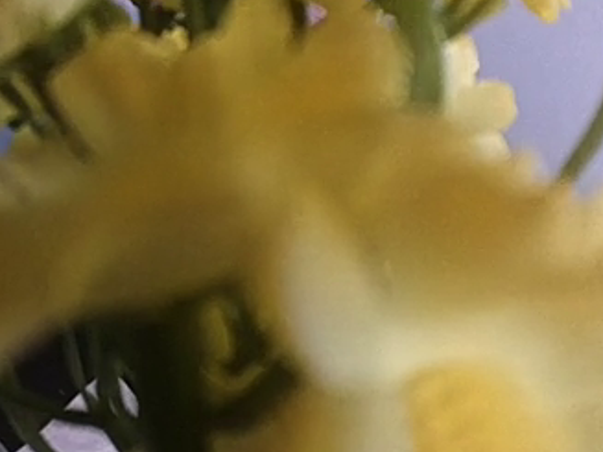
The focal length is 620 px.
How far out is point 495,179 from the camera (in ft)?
0.175

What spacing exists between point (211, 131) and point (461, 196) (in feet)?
0.073

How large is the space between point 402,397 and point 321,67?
0.030m

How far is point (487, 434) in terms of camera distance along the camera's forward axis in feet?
0.168

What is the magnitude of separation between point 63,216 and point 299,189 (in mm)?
22

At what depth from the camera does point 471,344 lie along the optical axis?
53 millimetres

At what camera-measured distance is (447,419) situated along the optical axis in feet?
0.167

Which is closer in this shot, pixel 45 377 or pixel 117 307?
pixel 117 307

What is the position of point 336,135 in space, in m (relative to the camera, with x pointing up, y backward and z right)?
(0.008, -0.053, 0.003)

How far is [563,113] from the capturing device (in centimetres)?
62.1

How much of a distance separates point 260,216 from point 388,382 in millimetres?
18

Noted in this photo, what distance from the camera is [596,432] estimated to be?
0.054 meters

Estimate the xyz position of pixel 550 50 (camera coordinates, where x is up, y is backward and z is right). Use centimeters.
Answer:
(19.1, -61.6, 26.7)

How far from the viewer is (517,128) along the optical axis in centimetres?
64.2

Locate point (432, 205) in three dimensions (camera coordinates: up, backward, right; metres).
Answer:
(0.002, -0.053, 0.011)

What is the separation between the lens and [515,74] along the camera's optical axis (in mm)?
635

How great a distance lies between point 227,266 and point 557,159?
0.647 meters

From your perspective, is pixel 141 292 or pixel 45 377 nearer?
pixel 141 292

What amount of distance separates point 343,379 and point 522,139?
0.646 metres

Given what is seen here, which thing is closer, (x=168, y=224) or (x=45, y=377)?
(x=168, y=224)

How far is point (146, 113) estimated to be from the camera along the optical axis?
0.054 meters
